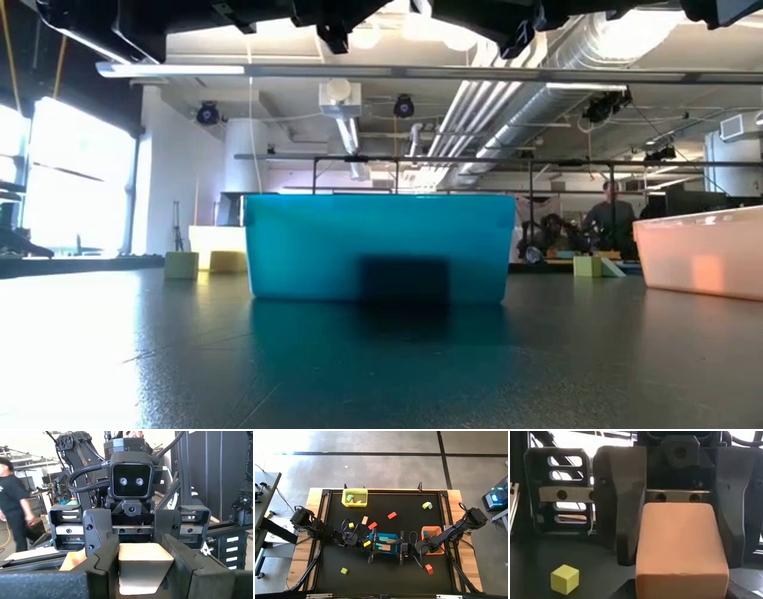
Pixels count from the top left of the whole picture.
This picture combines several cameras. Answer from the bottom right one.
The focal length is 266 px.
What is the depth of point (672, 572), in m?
0.086
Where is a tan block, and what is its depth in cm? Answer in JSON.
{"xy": [681, 573], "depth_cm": 8.6}
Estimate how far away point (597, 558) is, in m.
0.510
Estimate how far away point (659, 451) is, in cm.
15.5
